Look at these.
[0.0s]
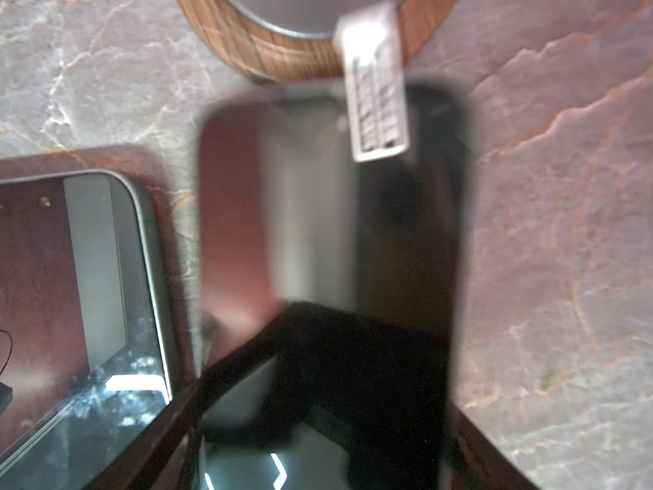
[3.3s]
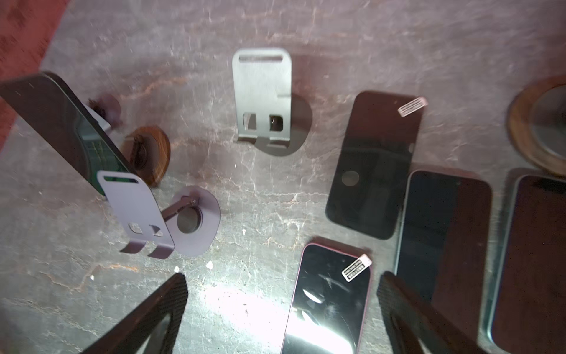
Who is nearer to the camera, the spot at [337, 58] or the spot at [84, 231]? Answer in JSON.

{"answer": "spot at [337, 58]"}

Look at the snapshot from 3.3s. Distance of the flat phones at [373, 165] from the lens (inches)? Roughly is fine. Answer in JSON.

{"answer_in": 9}

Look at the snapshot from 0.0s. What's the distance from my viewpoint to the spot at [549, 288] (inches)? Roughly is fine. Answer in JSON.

{"answer_in": 4}

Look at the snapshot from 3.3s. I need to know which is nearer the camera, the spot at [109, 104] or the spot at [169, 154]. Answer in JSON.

{"answer": "spot at [169, 154]"}

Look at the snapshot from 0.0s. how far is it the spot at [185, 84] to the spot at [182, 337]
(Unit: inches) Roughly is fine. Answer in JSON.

{"answer_in": 3}

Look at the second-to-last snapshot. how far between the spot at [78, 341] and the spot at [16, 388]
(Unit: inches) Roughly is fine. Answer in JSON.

{"answer_in": 1}

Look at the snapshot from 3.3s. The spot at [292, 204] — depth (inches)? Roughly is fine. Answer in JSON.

{"answer_in": 9}

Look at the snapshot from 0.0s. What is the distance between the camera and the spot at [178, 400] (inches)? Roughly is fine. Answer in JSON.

{"answer_in": 3}

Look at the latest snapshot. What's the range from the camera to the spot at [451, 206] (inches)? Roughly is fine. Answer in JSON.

{"answer_in": 8}

